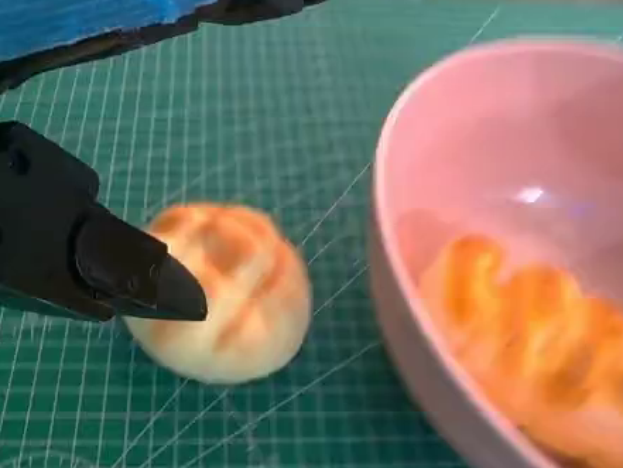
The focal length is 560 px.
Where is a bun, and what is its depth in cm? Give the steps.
Location: (223, 294)
Endpoints: (201, 380), (246, 206)
Apparent span = sqrt((246 - 201)**2 + (380 - 206)**2) = 180 px
Actual span ~ 6.9 cm
Distance from the camera = focal length * actual span / apparent span = 560 * 6.9 / 180 = 21.5 cm
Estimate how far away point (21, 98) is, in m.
0.32
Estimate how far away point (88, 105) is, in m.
0.32
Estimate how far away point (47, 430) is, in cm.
21.2
